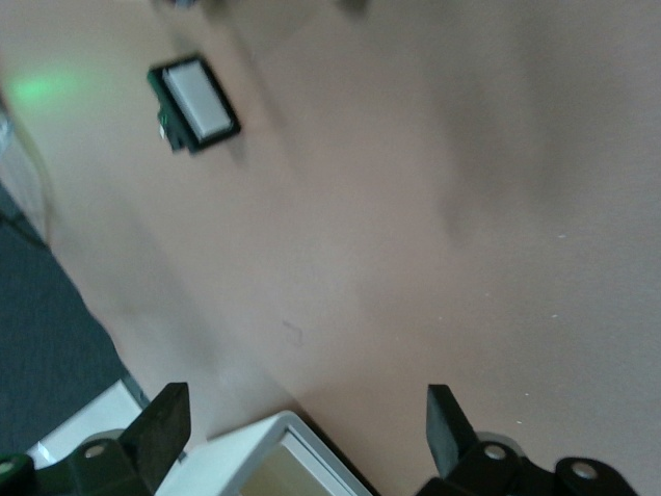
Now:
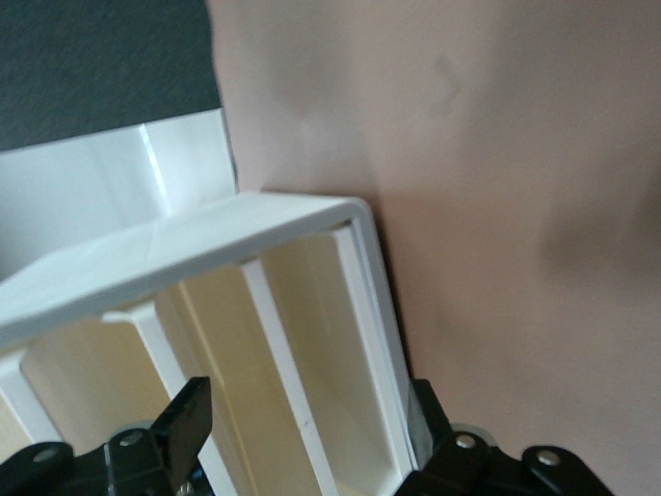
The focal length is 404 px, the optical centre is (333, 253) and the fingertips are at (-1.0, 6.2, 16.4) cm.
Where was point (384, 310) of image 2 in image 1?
[349, 482]
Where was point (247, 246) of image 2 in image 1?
[229, 491]
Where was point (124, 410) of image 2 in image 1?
out of view
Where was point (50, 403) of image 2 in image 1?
out of view
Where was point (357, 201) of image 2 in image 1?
[285, 412]
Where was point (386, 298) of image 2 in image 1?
[346, 472]
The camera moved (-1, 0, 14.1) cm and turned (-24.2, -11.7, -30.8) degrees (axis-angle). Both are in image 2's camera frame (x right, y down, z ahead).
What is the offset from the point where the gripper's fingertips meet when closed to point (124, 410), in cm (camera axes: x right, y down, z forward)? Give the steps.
In image 1: out of view, so can't triangulate
Depth: about 28.4 cm
Right of the camera: about -14.9 cm
Down from the camera: about 11.1 cm
Offset = (right, down, depth) - fingertips = (-14.9, 11.1, 28.4) - (-1.0, 6.2, 16.4) = (-13.9, 4.9, 12.0) cm
If I closed now, would that point be between the fingertips? no
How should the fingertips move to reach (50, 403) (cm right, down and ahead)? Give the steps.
In image 1: out of view, so can't triangulate
Depth: about 23.4 cm
Right of the camera: about -16.6 cm
Down from the camera: about 8.8 cm
Offset = (right, down, depth) - fingertips = (-16.6, 8.8, 23.4) - (-1.0, 6.2, 16.4) = (-15.6, 2.6, 7.0) cm
If I closed now, would that point be between the fingertips? no
